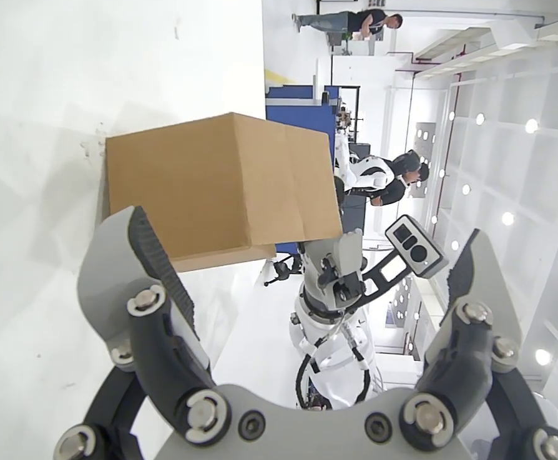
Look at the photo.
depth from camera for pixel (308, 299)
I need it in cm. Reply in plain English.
About 33.9 centimeters from the camera.
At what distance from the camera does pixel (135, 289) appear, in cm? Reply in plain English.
Somewhere near 8.3 centimeters.
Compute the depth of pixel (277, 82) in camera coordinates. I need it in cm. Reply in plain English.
340.6 centimeters, roughly.
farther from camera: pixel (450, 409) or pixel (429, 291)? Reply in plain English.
My answer is pixel (429, 291).
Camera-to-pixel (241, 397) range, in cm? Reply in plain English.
Maybe 6.5 centimeters.
